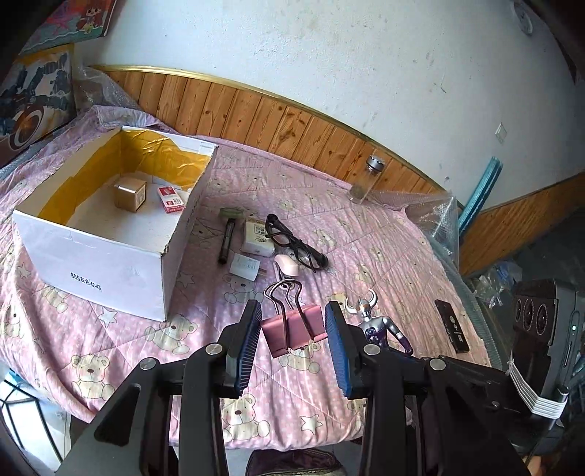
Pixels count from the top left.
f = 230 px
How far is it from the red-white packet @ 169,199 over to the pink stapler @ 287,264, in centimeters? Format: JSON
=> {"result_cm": 25.4}
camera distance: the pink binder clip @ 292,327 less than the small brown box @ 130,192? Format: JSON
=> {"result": true}
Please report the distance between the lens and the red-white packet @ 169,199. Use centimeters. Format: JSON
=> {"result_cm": 37.4}
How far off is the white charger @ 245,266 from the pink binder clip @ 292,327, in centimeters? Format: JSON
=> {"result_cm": 23.4}
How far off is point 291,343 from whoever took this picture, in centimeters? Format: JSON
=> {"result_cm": 11.2}
